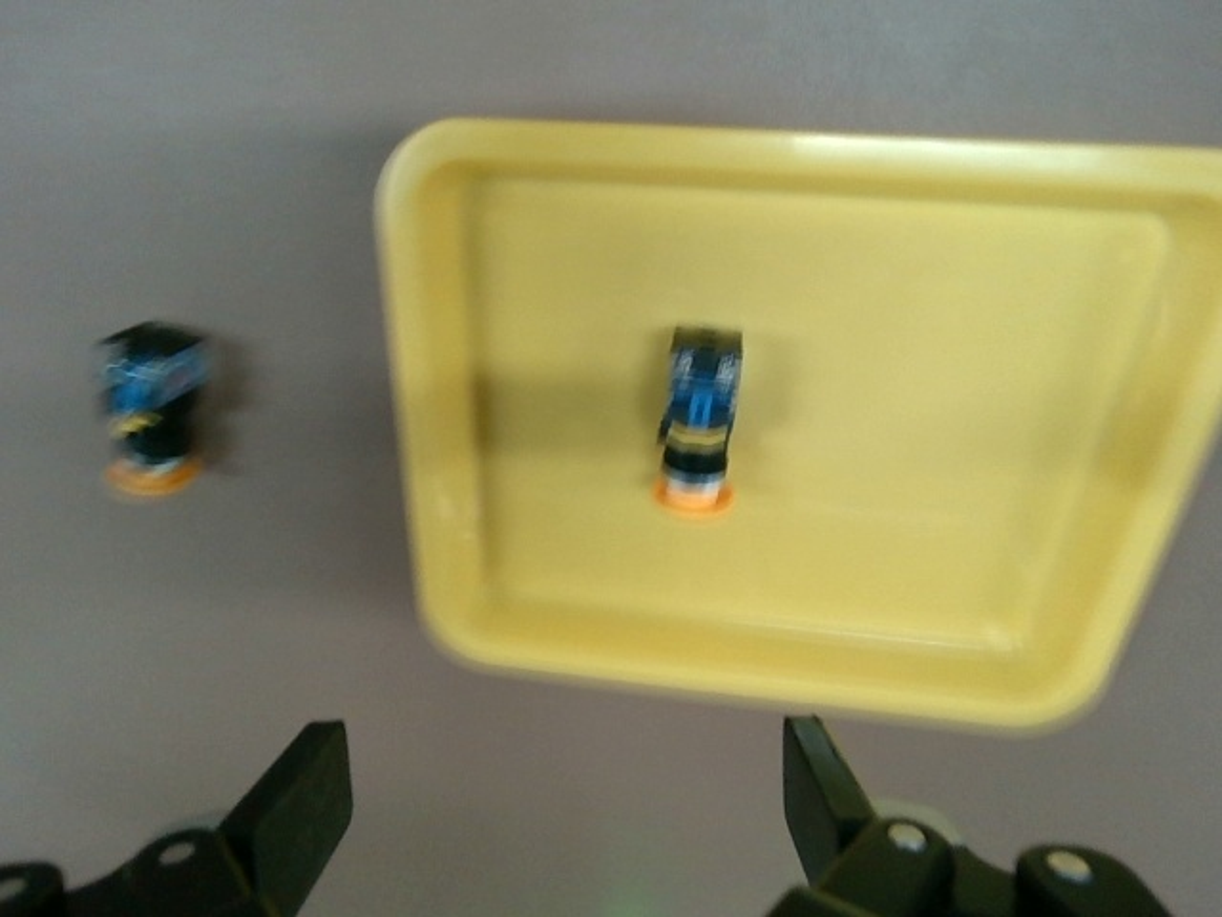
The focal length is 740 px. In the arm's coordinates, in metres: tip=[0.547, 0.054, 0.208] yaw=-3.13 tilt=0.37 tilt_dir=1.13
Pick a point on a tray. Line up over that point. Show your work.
Tray: at (978, 323)
Going straight down, the gripper lands at: (659, 402)
Gap right in the image: about 0.134 m
Gap up in the image: about 0.042 m
Image right, in the arm's axes = (cos(yaw), sin(yaw)) = (cos(-3.13), sin(-3.13)) = (-1.000, -0.012)
Image up, in the arm's axes = (-sin(yaw), cos(yaw)) = (0.012, -1.000)
Move = gap right * image right + gap up * image up = 0.134 * (-1.000, -0.012) + 0.042 * (0.012, -1.000) = (-0.133, -0.044) m
Target = tip + move = (0.547, 0.054) + (-0.133, -0.044) = (0.414, 0.010) m
Length of the move = sqrt((-0.133)^2 + (-0.044)^2) = 0.140 m
Lined up already (within 0.02 m)? 0.140 >= 0.02, so no
